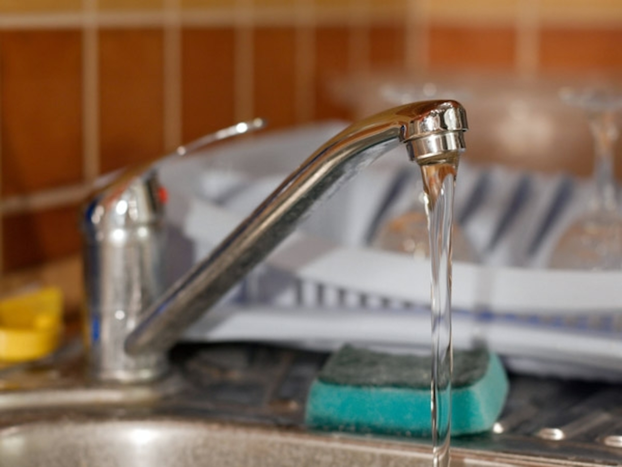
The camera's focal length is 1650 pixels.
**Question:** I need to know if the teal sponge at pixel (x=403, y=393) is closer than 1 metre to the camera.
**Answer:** yep

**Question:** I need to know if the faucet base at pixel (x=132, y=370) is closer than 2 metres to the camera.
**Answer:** yep

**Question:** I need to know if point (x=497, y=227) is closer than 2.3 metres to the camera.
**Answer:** yep

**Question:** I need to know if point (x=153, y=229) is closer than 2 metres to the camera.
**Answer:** yep

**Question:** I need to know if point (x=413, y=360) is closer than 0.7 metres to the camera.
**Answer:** nope

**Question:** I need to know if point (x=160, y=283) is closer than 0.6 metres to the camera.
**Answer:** nope

